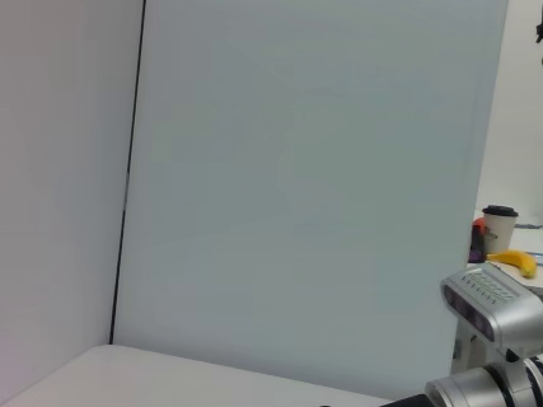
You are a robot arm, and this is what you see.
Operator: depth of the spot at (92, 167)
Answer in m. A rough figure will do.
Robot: 0.83 m
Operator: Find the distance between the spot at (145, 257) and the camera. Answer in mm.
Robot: 921 mm
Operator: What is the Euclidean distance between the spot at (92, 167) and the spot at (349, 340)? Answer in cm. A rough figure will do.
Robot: 34 cm
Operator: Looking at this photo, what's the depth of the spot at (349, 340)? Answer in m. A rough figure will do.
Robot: 0.87 m
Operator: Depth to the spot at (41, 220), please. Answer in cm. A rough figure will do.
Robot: 75 cm
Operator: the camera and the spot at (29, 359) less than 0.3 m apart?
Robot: No
